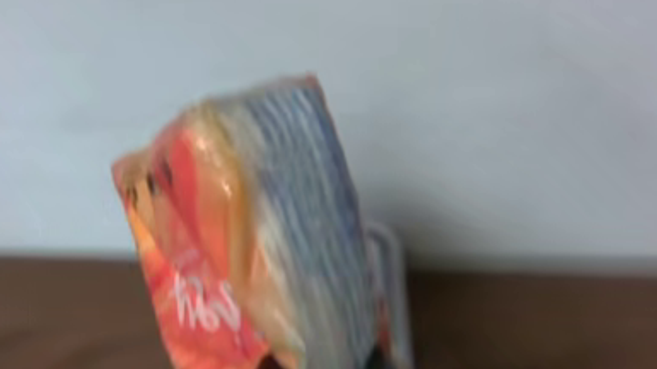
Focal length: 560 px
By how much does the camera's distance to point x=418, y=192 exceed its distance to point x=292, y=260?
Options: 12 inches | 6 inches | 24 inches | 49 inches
12 inches
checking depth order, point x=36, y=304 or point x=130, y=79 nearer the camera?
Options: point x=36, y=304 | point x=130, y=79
point x=130, y=79
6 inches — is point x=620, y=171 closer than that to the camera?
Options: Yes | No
No
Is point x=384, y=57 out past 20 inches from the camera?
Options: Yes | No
No
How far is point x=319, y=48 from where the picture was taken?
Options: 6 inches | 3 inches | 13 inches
13 inches
